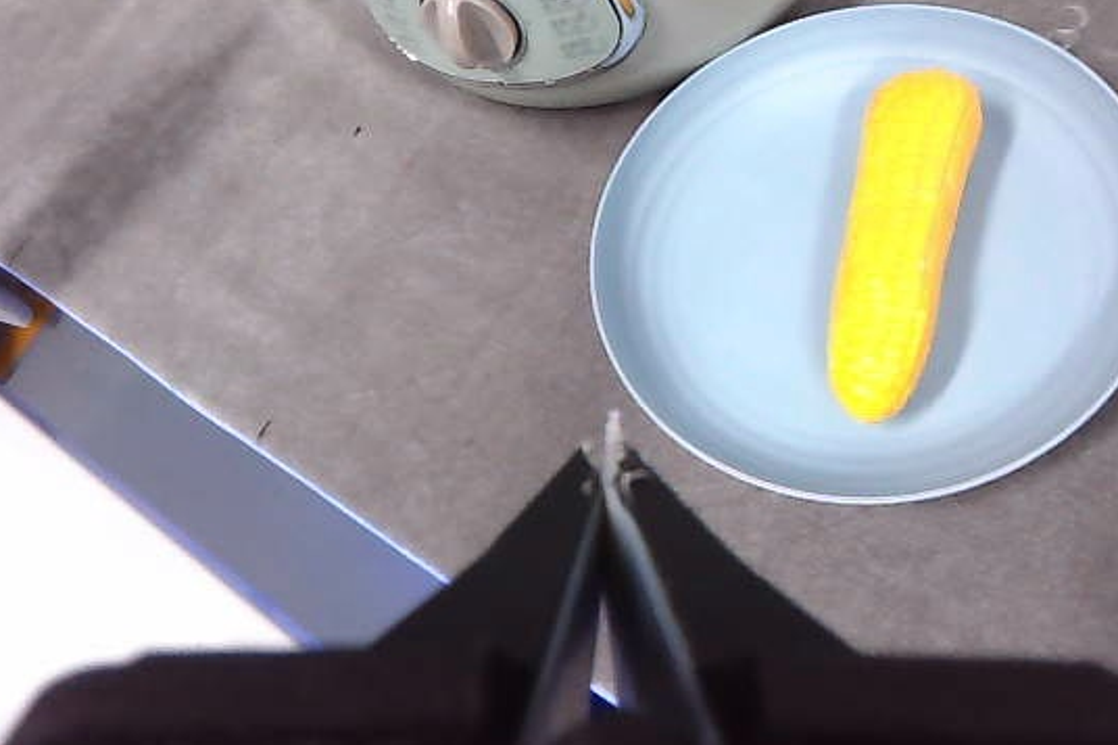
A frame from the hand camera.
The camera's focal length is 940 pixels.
(1) real length of the yellow corn, in cm? No need to be exact. Return JSON.
Solution: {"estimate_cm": 13}
(2) Not the length, the width: how wide is the yellow corn, in cm? No need to be exact. Return JSON.
Solution: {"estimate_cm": 3}
